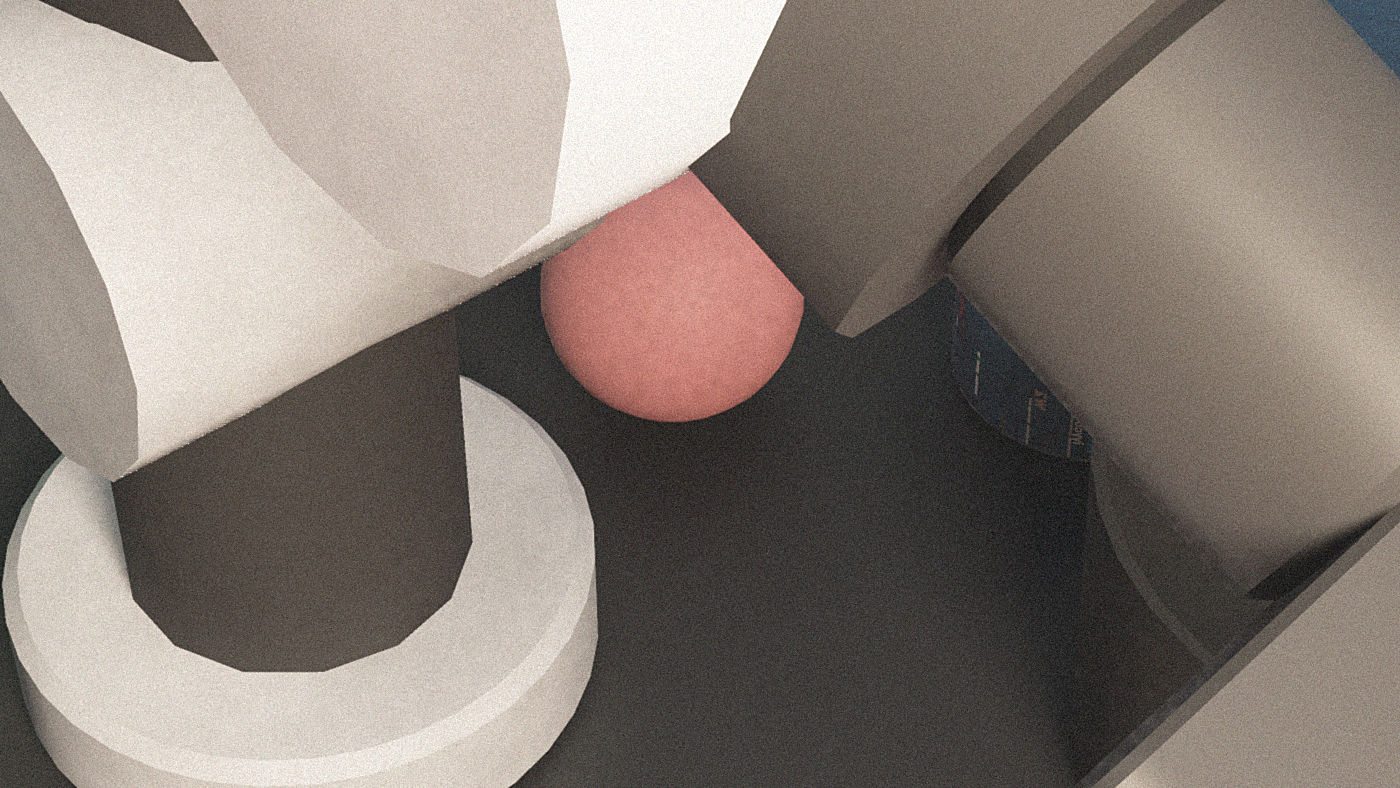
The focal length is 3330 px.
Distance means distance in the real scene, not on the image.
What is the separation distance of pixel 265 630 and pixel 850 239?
40.3 centimetres

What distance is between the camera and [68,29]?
631mm

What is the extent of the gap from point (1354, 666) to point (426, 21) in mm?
119

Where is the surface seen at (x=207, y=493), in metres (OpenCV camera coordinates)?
(-0.105, 0.021, 0.710)

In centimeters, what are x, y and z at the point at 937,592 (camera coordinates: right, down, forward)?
(5.8, 4.8, 81.3)

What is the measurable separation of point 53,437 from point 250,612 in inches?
2.61

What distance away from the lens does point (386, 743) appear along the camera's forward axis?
0.736 m

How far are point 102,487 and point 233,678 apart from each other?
0.070 meters

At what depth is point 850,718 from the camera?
0.785 metres

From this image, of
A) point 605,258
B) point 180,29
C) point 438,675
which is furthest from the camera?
point 605,258

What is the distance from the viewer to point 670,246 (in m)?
0.809

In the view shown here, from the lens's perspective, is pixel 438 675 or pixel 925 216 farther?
pixel 438 675

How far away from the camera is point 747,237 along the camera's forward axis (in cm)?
81.6

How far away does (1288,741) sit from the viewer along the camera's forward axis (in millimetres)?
335

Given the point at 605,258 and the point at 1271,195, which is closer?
the point at 1271,195

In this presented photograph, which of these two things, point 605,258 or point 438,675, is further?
point 605,258

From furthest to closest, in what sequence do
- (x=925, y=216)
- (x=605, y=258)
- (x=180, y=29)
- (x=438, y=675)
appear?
1. (x=605, y=258)
2. (x=438, y=675)
3. (x=180, y=29)
4. (x=925, y=216)

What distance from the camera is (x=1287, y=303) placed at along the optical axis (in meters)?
0.352

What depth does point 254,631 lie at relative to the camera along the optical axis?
740 millimetres

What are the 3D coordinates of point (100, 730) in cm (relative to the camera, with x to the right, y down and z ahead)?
(-13.3, 7.5, 74.2)

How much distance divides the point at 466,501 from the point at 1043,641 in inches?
5.72

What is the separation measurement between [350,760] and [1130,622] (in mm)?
174

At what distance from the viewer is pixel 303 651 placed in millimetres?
745
